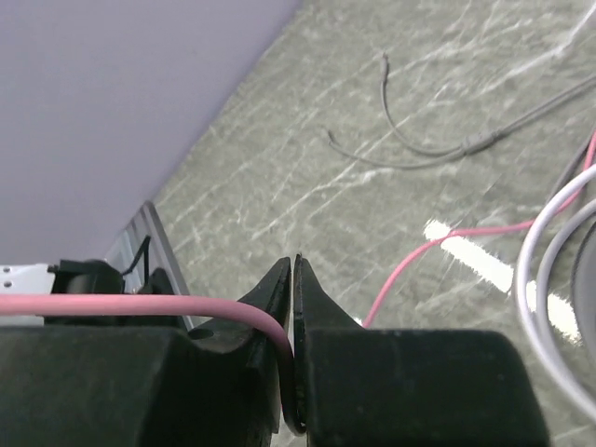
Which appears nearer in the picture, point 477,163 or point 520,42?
point 477,163

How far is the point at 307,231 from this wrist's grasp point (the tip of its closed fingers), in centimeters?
25.7

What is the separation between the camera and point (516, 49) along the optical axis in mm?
334

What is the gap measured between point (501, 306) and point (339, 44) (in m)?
0.42

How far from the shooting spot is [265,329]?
0.08 m

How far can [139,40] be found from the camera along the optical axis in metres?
0.57

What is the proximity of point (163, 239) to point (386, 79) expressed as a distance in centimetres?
42.3

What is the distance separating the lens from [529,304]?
23.8 centimetres

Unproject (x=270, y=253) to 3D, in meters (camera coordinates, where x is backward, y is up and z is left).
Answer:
(-0.428, -0.038, 0.040)

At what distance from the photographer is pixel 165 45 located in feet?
1.93

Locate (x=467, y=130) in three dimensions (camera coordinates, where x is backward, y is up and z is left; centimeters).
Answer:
(-33.2, 8.3, -14.9)

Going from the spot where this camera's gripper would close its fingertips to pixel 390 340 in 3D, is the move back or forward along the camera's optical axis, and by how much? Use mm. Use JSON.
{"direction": "back", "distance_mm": 116}

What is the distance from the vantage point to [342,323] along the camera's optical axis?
83mm

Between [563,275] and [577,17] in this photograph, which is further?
[577,17]

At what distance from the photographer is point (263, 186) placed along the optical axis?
1.612 feet

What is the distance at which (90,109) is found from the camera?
0.58 metres

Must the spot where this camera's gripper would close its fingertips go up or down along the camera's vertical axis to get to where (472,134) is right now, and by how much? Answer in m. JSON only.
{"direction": "up", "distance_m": 0.097}

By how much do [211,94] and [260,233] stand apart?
0.34 metres

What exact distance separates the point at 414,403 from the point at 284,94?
56.6 centimetres

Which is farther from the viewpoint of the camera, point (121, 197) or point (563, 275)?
point (121, 197)

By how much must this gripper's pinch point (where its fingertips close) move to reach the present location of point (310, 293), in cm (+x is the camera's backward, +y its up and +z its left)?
(4.5, -0.2, -0.7)

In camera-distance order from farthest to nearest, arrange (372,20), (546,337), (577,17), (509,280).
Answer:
(372,20) > (577,17) > (509,280) > (546,337)

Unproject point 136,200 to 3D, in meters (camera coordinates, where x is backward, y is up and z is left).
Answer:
(-0.691, 0.040, 0.320)

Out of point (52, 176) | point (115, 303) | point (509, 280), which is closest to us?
point (115, 303)

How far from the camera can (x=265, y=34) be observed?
2.159 ft

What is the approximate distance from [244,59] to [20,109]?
36.0 centimetres

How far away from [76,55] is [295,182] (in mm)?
394
